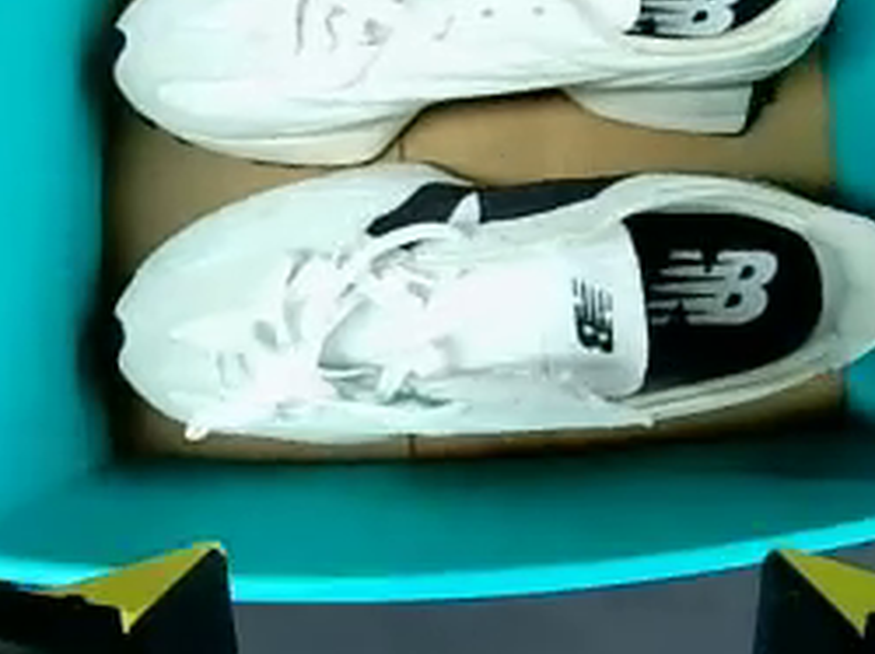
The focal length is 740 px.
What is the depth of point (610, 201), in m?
0.230
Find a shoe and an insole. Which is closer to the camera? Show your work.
Shoe: pixel (386, 302), depth ≈ 23.1 cm
Insole: pixel (736, 288), depth ≈ 27.7 cm
Comparison: 23.1 < 27.7
Answer: shoe
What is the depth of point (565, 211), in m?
0.231
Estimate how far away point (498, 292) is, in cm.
23.1
